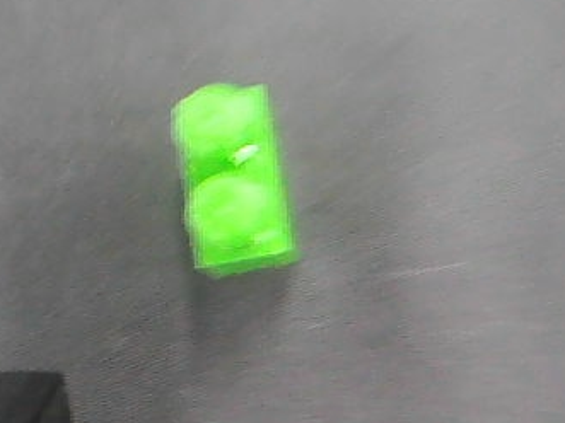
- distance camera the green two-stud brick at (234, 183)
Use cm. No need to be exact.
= 30
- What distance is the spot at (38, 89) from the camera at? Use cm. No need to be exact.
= 36
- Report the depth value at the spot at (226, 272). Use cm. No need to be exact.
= 33
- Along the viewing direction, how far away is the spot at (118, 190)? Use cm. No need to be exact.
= 34
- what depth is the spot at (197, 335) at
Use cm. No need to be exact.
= 33
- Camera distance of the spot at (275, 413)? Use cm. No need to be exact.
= 32
